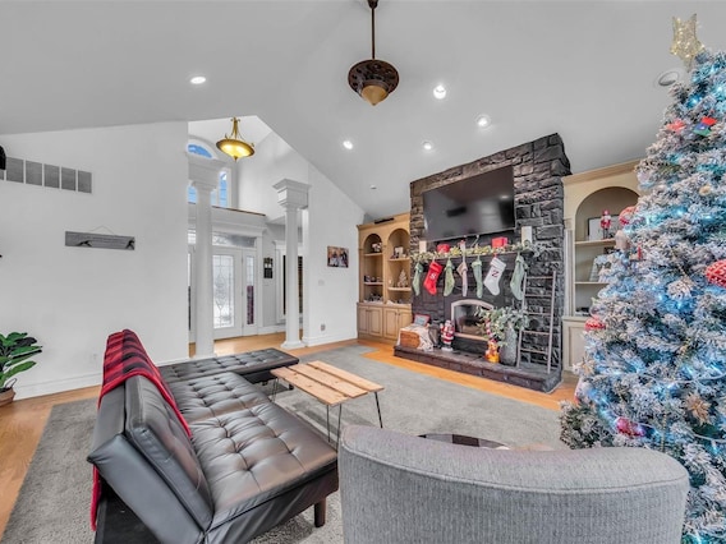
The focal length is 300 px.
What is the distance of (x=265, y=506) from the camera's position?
1276 mm

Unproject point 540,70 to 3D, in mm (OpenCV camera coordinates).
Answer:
(1762, -1990, 2893)

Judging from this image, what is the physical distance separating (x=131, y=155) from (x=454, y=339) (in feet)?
16.5

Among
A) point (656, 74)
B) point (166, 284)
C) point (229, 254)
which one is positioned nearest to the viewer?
point (656, 74)

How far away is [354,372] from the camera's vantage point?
4.02m

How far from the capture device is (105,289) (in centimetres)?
382

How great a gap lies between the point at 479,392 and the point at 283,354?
7.26 feet

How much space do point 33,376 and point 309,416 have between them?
311cm

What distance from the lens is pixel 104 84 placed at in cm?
290

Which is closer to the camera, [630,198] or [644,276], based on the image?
[644,276]

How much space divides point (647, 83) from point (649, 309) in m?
2.73

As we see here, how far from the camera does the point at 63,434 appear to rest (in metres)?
2.56

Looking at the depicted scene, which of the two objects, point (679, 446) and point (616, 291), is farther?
point (616, 291)

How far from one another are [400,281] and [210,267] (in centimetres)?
337

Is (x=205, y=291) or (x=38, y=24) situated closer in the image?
(x=38, y=24)

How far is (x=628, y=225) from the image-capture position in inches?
53.2

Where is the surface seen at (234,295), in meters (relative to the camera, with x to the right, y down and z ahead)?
(-2.78, 0.52, 6.79)

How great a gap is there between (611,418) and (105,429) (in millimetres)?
1975

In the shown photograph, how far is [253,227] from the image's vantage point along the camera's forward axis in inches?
275

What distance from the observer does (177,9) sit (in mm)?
2264

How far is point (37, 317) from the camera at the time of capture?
11.3 ft

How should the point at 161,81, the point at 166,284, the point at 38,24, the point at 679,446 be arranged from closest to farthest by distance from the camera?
1. the point at 679,446
2. the point at 38,24
3. the point at 161,81
4. the point at 166,284

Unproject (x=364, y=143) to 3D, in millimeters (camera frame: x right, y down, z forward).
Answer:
(50, -1964, 4636)
